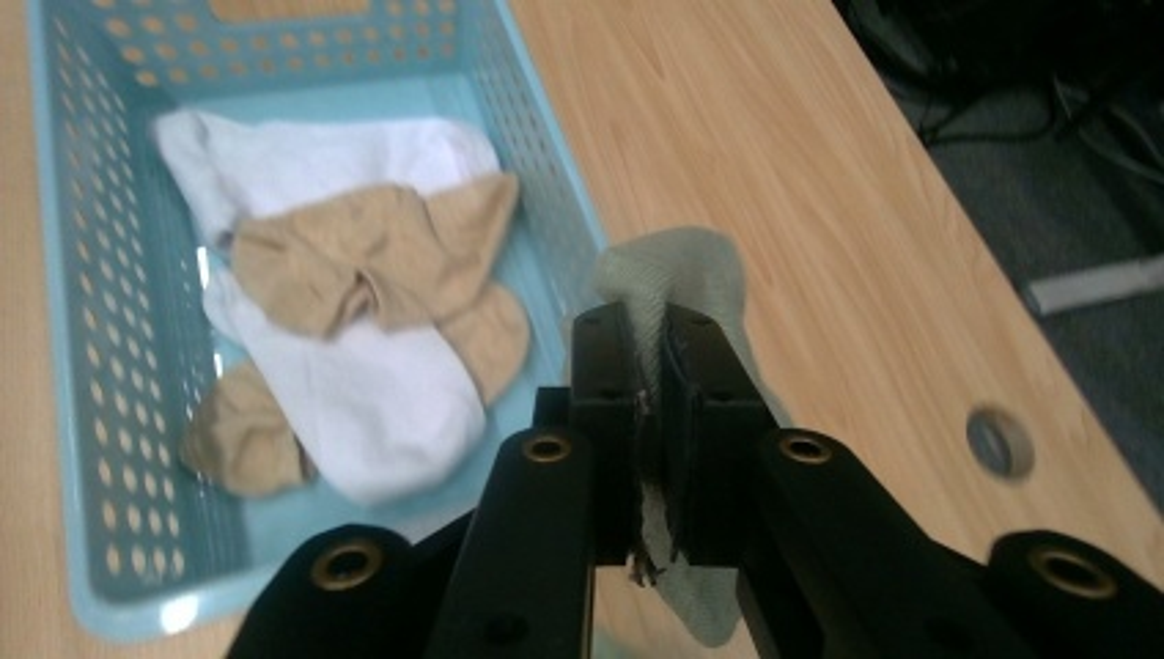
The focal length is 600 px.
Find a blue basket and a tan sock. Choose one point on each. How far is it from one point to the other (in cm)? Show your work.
Blue basket: pixel (179, 547), depth ≈ 24.1 cm
Tan sock: pixel (240, 448), depth ≈ 27.0 cm
Gap across the image ≈ 3.6 cm
Depth gap = 27.0 - 24.1 = 2.9 cm
Straight-line distance = sqrt(gap across the image^2 + depth gap^2) = sqrt(3.6^2 + 2.9^2) = 4.6 cm
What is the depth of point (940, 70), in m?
1.457
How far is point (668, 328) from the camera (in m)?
0.105
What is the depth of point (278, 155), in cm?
32.8
